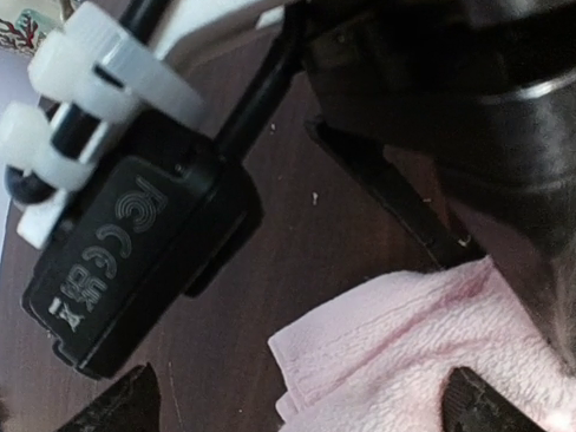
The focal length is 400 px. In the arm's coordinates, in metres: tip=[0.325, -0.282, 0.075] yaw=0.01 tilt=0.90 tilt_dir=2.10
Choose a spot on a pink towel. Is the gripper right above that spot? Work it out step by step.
Pink towel: pixel (367, 359)
Spot straight below the gripper: (352, 378)
Gap right in the image ≈ 0.002 m
Gap up in the image ≈ 0.006 m
Image right, in the arm's axes = (cos(yaw), sin(yaw)) = (cos(0.01), sin(0.01)) = (1.000, 0.010)
Image up, in the arm's axes = (-sin(yaw), cos(yaw)) = (-0.010, 1.000)
Move = gap right * image right + gap up * image up = 0.002 * (1.000, 0.010) + 0.006 * (-0.010, 1.000) = (0.002, 0.006) m
Goal = tip + move = (0.325, -0.282) + (0.002, 0.006) = (0.327, -0.276) m
Length of the move = sqrt(0.002^2 + 0.006^2) = 0.006 m
Lined up (within 0.02 m)? 0.006 < 0.02, so yes
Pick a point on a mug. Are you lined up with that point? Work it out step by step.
Mug: pixel (26, 1)
Spot straight below the gripper: (352, 378)
Gap right in the image ≈ -0.267 m
Gap up in the image ≈ 0.271 m
Image right, in the arm's axes = (cos(yaw), sin(yaw)) = (cos(0.01), sin(0.01)) = (1.000, 0.010)
Image up, in the arm's axes = (-sin(yaw), cos(yaw)) = (-0.010, 1.000)
Move = gap right * image right + gap up * image up = -0.267 * (1.000, 0.010) + 0.271 * (-0.010, 1.000) = (-0.270, 0.268) m
Goal = tip + move = (0.325, -0.282) + (-0.270, 0.268) = (0.055, -0.014) m
Length of the move = sqrt((-0.270)^2 + 0.268^2) = 0.380 m
Lined up (within 0.02 m)? 0.380 >= 0.02, so no
